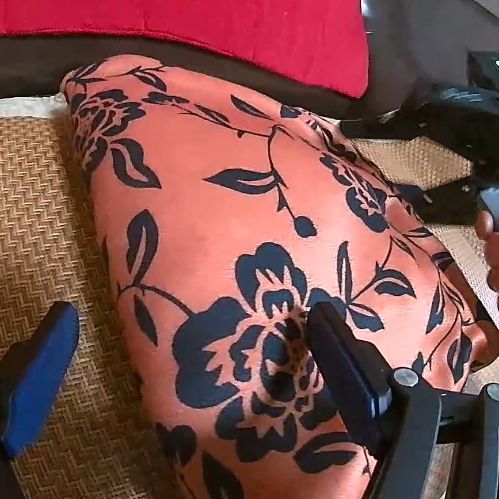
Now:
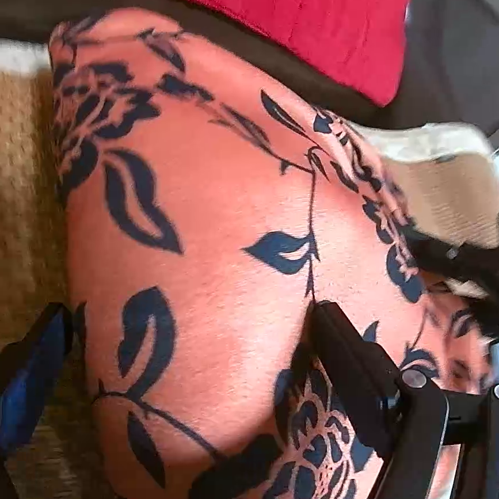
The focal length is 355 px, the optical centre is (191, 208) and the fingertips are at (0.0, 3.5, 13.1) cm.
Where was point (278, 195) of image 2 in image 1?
[236, 150]
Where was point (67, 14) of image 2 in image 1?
[63, 65]
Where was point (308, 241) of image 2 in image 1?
[267, 176]
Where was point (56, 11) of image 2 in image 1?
[55, 65]
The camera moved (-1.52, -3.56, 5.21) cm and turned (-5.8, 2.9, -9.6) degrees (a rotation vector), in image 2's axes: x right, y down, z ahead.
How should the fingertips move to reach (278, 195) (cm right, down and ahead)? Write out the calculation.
In image 1: (236, 150)
Lens distortion: small
Without the rotation = (236, 150) rotated by (5.8, -2.9, 9.6) degrees = (231, 120)
Parallax in y = 120 - 195 = -75 px
Pixels from centre = 120 - 208 = -88 px
Depth = (focal length * move down - pixels from centre * move ahead) / parallax = (355 * (-3.56) - (-88) * 5.21) / (-75) = (-1263.8 - (-458.48)) / (-75) = -805.32 / (-75) = 10.7 cm
Right of the camera = (x - centre x) * depth / focal length = (278 - 191) * 10.7 / 355 = 2.6 cm
Down from the camera = (y - centre y) * depth / focal length = (195 - 208) * 10.7 / 355 = -0.4 cm
Offset = (right, down, depth) - fingertips = (2.6, -0.4, 10.7) - (0.0, 3.5, 13.1) = (2.6, -3.9, -2.4) cm
Would the fingertips close on that exact spot? no
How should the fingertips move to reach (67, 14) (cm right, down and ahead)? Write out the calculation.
In image 1: (63, 65)
Lens distortion: too large to triangulate
Depth by eye ≈ 25.1 cm
Right of the camera ≈ -10.3 cm
Down from the camera ≈ -16.2 cm
Offset = (right, down, depth) - fingertips = (-10.3, -16.2, 25.1) - (0.0, 3.5, 13.1) = (-10.3, -19.7, 12.0) cm
Would the fingertips close on that exact spot? no
